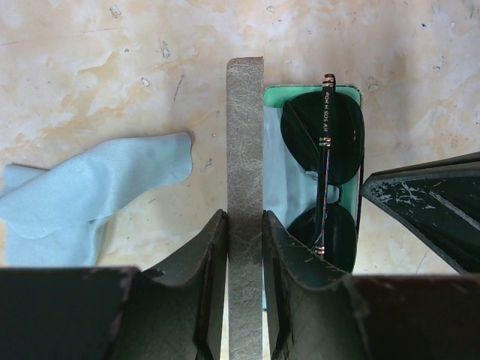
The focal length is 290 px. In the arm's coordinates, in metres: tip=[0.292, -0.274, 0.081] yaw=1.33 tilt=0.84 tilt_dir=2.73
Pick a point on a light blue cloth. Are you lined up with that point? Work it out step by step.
Light blue cloth: at (55, 210)
Spot straight below the gripper: (245, 218)
Error right in the image ≈ -0.114 m
Error up in the image ≈ -0.001 m
Image right, in the arm's axes = (cos(yaw), sin(yaw)) = (cos(1.33), sin(1.33)) = (0.238, 0.971)
Image up, in the arm's axes = (-sin(yaw), cos(yaw)) = (-0.971, 0.238)
Move = error right · image right + error up · image up = -0.114 · (0.238, 0.971) + (-0.001) · (-0.971, 0.238) = (-0.026, -0.111) m
New position = tip + move = (0.292, -0.274) + (-0.026, -0.111) = (0.266, -0.385) m
Distance to move = √((-0.026)² + (-0.111)²) = 0.114 m
Lined up (within 0.02 m)? 0.114 ≥ 0.02, so no
